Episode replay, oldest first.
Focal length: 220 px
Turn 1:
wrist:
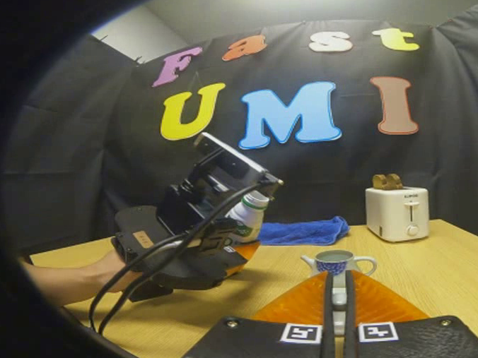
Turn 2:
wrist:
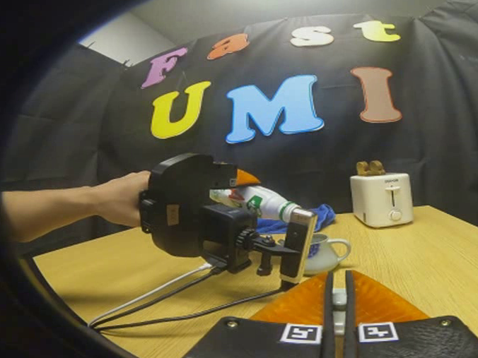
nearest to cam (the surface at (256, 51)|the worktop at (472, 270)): The worktop at (472, 270).
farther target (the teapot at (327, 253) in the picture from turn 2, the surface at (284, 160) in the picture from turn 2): The surface at (284, 160) in the picture from turn 2.
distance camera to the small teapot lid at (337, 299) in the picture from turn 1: 8.6 cm.
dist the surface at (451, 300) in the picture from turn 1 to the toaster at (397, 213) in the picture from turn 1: 32.8 cm.
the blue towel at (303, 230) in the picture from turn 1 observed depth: 60.8 cm.
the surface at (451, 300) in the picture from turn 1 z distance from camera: 12.0 cm.
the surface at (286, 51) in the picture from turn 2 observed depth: 74.3 cm.
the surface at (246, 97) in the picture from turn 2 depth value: 80.5 cm.
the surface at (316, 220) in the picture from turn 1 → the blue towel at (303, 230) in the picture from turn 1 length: 13.1 cm.
